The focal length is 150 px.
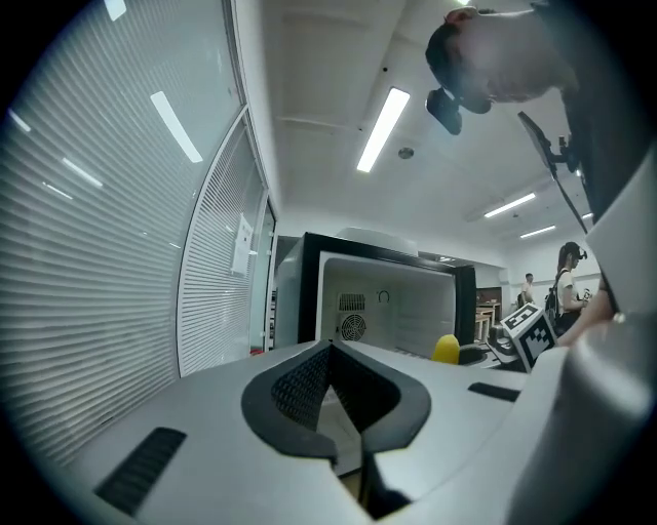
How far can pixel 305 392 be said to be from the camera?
7.5cm

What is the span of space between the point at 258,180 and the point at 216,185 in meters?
0.83

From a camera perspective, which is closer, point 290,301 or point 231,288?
point 290,301

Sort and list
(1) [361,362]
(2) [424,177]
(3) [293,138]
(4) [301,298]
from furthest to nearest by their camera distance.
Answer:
(2) [424,177] > (3) [293,138] > (4) [301,298] > (1) [361,362]

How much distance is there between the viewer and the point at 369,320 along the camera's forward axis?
461 millimetres

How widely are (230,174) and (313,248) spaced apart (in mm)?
1101

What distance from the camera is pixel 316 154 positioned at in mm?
2357

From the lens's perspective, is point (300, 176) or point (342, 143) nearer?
point (342, 143)

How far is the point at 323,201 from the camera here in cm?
290.2

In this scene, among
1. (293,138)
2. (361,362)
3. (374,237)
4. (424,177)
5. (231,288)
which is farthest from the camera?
(424,177)

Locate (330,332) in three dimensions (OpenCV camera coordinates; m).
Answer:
(0.000, 0.187, 0.405)

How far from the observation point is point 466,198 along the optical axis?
9.186ft

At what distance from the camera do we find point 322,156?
2.40m

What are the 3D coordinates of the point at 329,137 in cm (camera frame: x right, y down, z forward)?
(-1.8, -200.8, 204.4)

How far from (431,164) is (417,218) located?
1308 millimetres

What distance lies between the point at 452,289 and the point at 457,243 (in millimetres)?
4267

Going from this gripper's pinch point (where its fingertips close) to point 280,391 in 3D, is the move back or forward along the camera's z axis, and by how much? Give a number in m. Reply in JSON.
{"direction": "back", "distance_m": 0.051}

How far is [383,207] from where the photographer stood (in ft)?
10.44

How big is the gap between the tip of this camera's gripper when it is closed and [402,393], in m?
0.07

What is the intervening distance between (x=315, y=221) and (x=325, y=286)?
2.54 m

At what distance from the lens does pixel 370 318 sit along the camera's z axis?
46.3cm

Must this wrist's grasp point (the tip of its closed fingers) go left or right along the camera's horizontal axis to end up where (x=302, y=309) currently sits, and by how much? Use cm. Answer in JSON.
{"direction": "left", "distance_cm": 4.1}

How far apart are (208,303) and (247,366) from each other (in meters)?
0.97

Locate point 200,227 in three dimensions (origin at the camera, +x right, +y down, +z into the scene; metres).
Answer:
(-0.655, -0.192, 0.641)

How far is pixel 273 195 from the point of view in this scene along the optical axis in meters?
1.98

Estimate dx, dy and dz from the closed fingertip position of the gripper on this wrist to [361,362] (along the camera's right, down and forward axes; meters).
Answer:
(0.009, 0.000, -0.034)

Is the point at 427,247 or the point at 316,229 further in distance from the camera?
the point at 427,247
